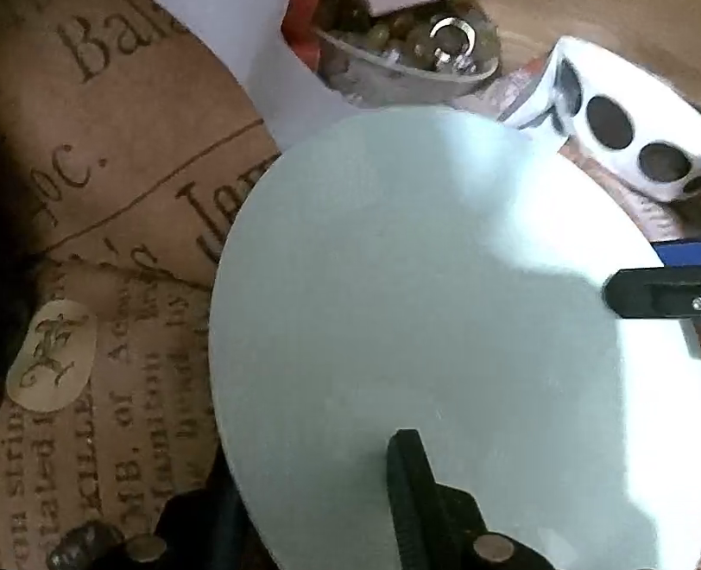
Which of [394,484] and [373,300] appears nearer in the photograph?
[394,484]

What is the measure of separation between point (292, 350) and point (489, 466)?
0.222ft

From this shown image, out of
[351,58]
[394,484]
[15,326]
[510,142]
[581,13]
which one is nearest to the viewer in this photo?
[394,484]

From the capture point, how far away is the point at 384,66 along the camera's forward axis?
21.7 cm

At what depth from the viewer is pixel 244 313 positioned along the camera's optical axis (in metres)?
0.124

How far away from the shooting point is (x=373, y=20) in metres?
0.219

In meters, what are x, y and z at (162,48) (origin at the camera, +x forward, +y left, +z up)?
(0.124, 0.048, 0.063)

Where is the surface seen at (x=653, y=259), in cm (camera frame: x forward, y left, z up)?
(19.0, -12.3, 1.2)

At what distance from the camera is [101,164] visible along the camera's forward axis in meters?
0.130

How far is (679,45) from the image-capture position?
338 mm

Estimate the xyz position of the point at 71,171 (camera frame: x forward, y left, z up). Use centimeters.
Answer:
(12.8, 7.6, 3.2)

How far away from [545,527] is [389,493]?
6.0cm

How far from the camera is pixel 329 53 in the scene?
0.217 m

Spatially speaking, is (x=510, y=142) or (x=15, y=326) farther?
(x=510, y=142)

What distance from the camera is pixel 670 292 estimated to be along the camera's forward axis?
160mm

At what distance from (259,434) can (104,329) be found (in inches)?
2.46

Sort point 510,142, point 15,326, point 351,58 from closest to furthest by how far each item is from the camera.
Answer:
point 15,326 → point 510,142 → point 351,58

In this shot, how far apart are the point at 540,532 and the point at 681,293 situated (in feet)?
0.303

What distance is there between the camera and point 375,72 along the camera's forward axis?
0.720ft

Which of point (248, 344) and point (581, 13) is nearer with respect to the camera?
point (248, 344)

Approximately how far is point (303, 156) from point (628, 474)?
148 millimetres

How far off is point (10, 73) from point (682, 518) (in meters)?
0.246

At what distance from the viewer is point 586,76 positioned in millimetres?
262
